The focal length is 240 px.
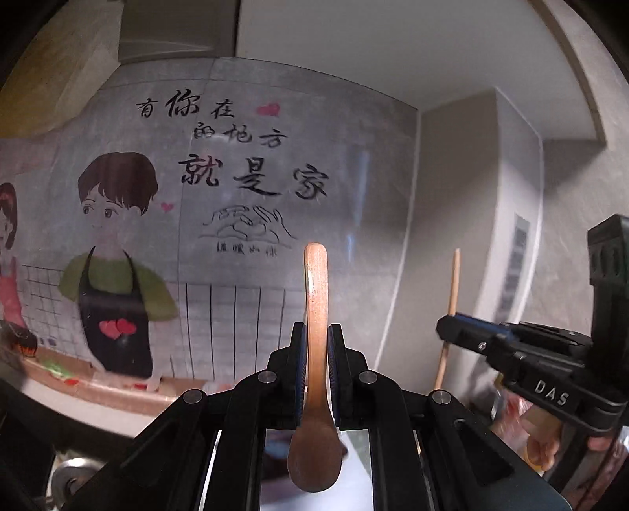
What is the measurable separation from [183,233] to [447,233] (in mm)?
410

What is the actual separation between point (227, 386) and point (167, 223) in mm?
316

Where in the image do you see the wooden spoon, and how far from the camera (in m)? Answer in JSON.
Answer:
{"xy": [315, 354], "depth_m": 0.104}

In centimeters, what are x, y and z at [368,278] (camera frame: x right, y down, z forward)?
(9.8, 2.4, 44.0)

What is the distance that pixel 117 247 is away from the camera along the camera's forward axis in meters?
0.288

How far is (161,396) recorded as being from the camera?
36.3 cm

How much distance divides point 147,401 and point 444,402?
0.536 meters

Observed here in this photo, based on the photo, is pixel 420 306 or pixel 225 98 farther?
pixel 420 306

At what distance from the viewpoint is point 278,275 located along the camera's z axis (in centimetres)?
38.5

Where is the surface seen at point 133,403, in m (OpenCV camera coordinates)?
(-0.383, 0.289, 0.335)

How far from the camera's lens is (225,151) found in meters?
0.312

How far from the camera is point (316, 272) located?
0.119 metres

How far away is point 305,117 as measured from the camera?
0.334 meters

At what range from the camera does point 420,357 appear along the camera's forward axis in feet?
1.249

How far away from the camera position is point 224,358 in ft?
1.280

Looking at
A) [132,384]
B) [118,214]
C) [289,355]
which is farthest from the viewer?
[132,384]

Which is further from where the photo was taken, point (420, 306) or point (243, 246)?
point (420, 306)

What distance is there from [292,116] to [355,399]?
382 millimetres
